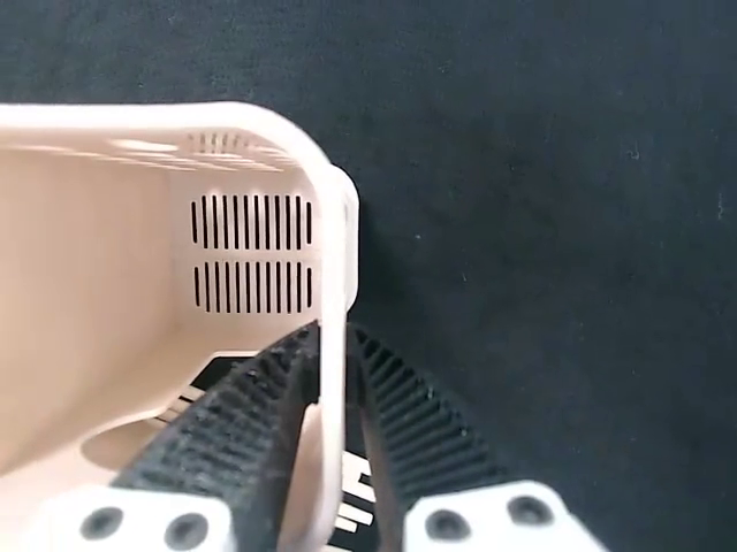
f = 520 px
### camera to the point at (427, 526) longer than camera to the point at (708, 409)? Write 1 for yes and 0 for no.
0

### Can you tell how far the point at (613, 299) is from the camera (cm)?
Roughly 23.9 centimeters from the viewpoint.

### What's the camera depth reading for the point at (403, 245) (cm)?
Roughly 24.0 centimeters.

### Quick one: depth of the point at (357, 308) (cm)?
About 24.0 centimeters from the camera.

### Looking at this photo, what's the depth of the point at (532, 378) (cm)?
Around 23.9 centimeters.

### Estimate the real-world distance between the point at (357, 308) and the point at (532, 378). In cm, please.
The distance is about 8.6 centimeters.

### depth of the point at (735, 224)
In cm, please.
Roughly 23.8 centimeters.

